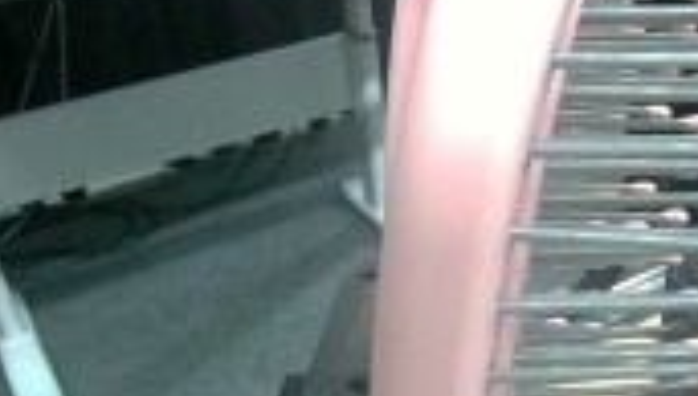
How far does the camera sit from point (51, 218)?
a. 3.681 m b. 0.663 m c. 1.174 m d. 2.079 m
d
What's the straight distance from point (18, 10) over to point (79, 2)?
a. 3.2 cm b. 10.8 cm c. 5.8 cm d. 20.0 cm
b
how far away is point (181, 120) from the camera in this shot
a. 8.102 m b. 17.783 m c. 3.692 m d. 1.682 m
d
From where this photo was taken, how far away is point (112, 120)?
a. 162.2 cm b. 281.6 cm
a
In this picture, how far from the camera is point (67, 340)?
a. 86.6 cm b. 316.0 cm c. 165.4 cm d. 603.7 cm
c
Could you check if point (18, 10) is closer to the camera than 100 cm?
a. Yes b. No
b
